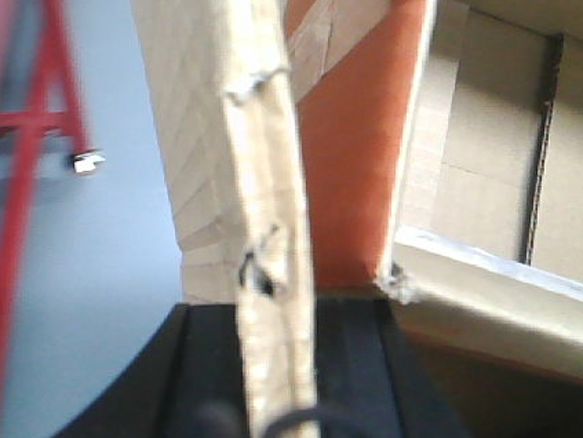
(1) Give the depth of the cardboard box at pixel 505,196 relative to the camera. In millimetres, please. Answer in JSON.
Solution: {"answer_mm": 327}
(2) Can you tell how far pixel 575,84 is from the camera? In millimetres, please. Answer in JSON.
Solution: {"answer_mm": 349}
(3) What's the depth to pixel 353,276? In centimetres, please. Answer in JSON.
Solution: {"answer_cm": 12.2}
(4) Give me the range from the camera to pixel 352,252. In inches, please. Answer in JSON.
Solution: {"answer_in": 4.9}
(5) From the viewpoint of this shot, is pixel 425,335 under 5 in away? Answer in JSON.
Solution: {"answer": false}
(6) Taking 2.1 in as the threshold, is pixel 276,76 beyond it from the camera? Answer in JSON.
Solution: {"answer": true}
